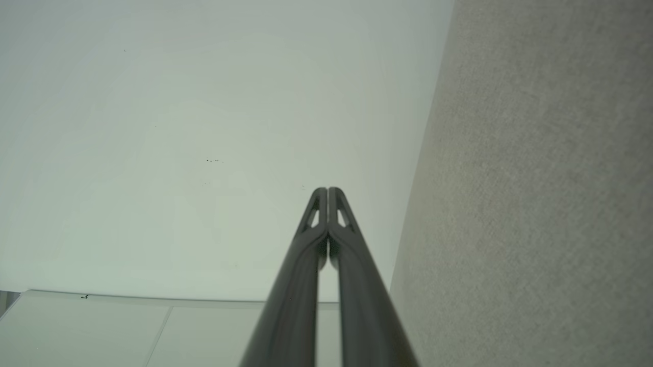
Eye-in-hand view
<question>hey which is further back, the spot at pixel x=432, y=35 or the spot at pixel x=289, y=171
Reply in plain English.</question>
<answer>Comparing how far the spot at pixel x=432, y=35 and the spot at pixel x=289, y=171 are from the camera, the farther is the spot at pixel x=289, y=171.</answer>
<question>hey which is further back, the spot at pixel x=544, y=230 or the spot at pixel x=416, y=29
Reply in plain English.</question>
<answer>Comparing how far the spot at pixel x=544, y=230 and the spot at pixel x=416, y=29 are from the camera, the farther is the spot at pixel x=416, y=29.</answer>
<question>hey which is further back, the spot at pixel x=597, y=208 or the spot at pixel x=95, y=128
Reply in plain English.</question>
<answer>Comparing how far the spot at pixel x=597, y=208 and the spot at pixel x=95, y=128 are from the camera, the farther is the spot at pixel x=95, y=128.</answer>
<question>Please verify whether the lens is less than 30 centimetres from the spot at pixel x=368, y=125. Answer yes or no.</question>
<answer>no</answer>
<question>I want to know how far the spot at pixel x=432, y=35 is from the spot at pixel x=416, y=29. Reply in plain English.</question>
<answer>The spot at pixel x=416, y=29 lies at a distance from the spot at pixel x=432, y=35 of about 3.6 centimetres.</answer>
